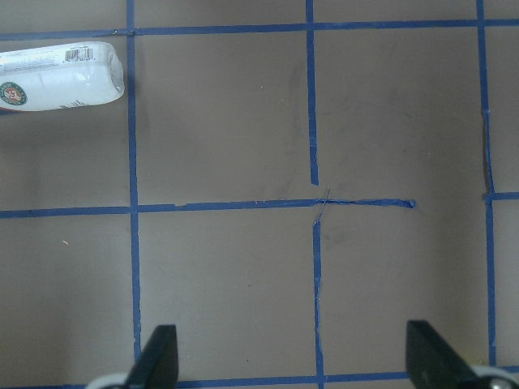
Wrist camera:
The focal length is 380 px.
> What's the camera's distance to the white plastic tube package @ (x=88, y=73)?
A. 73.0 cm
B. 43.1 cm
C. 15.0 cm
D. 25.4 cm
B. 43.1 cm
